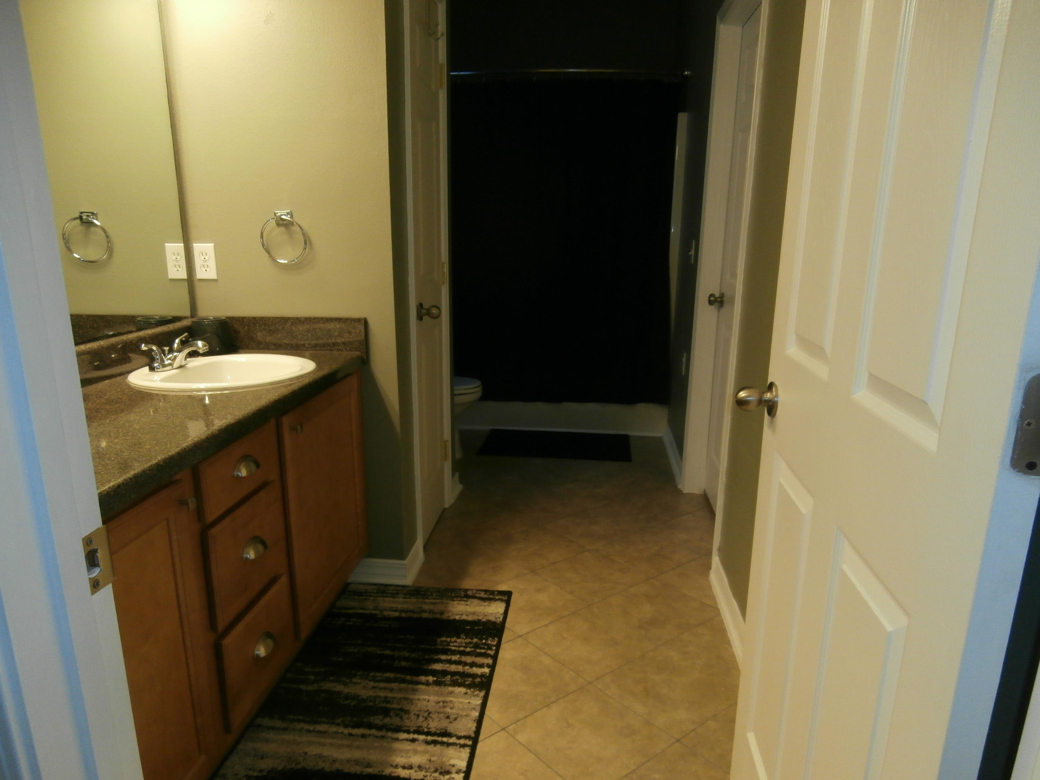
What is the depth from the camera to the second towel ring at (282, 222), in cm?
227.9
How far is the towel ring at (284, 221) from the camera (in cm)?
227.9
